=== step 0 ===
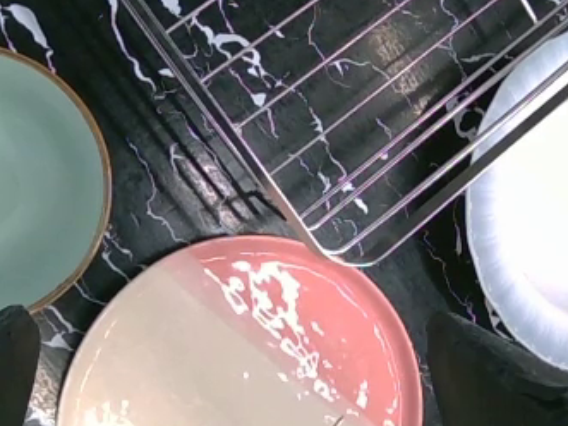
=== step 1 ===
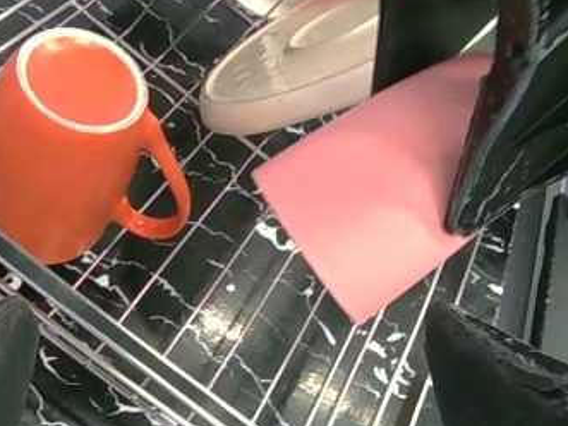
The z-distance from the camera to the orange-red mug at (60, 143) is 10.9 in.
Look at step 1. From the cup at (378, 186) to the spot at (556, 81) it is 2.7 in.
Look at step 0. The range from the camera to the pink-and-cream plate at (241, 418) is 14.6 in.
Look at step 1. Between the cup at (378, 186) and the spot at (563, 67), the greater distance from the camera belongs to the cup at (378, 186).
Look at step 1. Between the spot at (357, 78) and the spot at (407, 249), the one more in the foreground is the spot at (407, 249).
